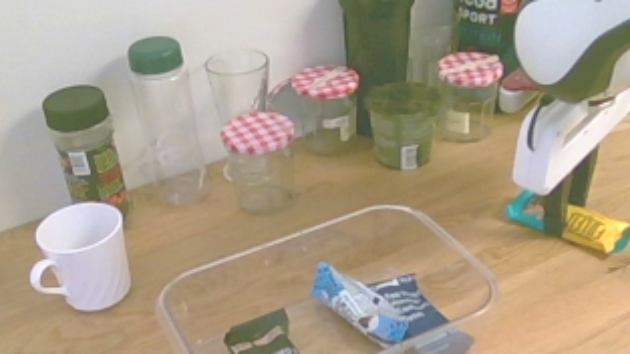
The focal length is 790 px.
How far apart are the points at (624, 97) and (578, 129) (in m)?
0.10
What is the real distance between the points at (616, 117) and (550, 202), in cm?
11.0
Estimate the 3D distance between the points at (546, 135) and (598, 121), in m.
0.10
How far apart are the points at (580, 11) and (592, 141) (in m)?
0.26
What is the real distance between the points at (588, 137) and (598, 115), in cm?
2.4
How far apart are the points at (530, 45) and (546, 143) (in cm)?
13.3
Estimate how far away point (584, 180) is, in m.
0.84
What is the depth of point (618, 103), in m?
0.80
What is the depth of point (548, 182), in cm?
73.1
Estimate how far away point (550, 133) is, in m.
0.70
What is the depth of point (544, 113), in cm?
70.3
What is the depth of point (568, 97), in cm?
59.7
